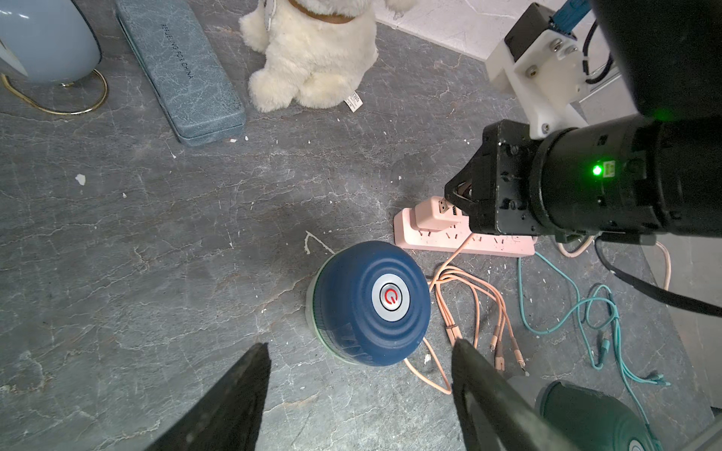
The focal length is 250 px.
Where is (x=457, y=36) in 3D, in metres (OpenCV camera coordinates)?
(0.206, -0.355, 0.533)

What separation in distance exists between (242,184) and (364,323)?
0.20m

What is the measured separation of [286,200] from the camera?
0.937 feet

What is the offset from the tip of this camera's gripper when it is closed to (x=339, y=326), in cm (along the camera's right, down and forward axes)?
(-1.4, 1.8, 7.0)

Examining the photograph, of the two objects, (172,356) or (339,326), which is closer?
(339,326)

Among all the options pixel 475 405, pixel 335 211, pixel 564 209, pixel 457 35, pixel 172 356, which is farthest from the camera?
pixel 457 35

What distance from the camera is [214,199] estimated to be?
0.842 feet

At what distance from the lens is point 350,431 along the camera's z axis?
0.24m

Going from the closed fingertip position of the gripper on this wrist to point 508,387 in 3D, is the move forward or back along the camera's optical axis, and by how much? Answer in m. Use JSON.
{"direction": "back", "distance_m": 0.031}

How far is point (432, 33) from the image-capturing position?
0.52 meters

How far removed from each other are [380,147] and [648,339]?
60.5cm

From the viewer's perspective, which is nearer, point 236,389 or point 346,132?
point 236,389

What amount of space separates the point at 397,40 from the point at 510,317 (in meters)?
0.47

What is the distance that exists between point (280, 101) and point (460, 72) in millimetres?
386

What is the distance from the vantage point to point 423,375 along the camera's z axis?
28.3cm

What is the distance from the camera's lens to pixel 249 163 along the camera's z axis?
28.3 centimetres

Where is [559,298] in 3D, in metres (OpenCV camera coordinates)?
(0.325, 0.126, 0.410)

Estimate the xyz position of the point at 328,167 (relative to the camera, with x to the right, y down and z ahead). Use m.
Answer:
(-0.039, -0.058, 0.321)

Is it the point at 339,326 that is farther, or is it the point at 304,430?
the point at 304,430

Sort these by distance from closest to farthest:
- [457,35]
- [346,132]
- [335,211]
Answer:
[335,211]
[346,132]
[457,35]

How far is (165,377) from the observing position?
20.2cm

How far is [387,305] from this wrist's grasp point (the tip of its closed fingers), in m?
0.08

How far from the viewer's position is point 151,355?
0.20 metres

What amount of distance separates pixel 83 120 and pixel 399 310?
32.5 centimetres

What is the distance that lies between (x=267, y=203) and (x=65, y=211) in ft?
0.52

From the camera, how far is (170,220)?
237mm

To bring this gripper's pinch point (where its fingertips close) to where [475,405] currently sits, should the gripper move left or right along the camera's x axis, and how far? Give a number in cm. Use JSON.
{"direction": "right", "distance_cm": 3.2}
